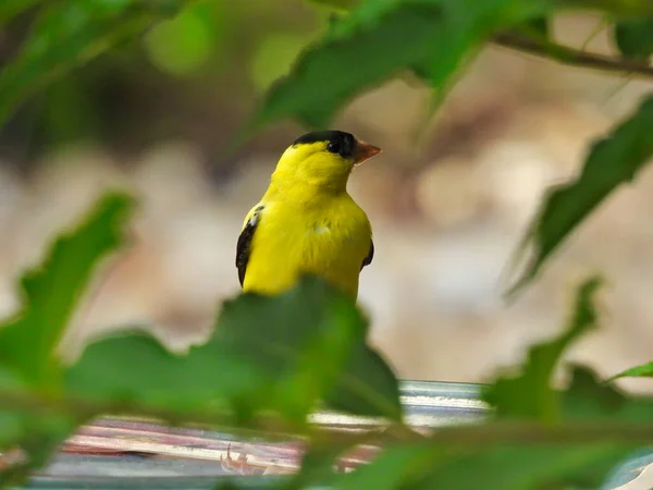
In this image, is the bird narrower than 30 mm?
nope
